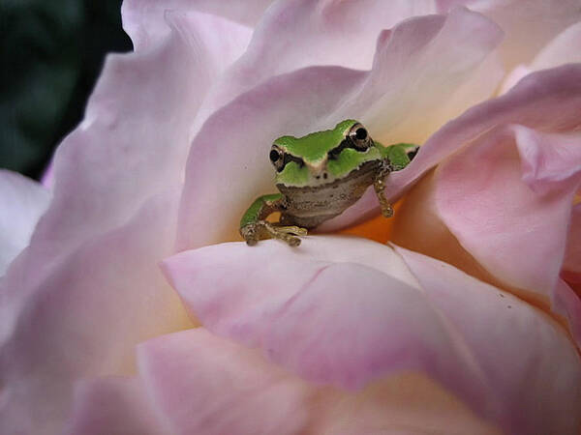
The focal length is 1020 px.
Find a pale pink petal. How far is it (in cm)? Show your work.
Location: (322, 107)
Endpoints: (183, 194), (491, 23)
Size in the image = √((491 - 183)² + (194 - 23)²) = 352 px
Physical size ≈ 4.0 cm
Depth = focal length · physical size / size in the image = 1020 · 4.0 / 352 = 11.6 cm
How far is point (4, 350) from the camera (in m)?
0.105
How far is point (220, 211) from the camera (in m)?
0.117
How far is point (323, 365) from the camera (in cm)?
9.9
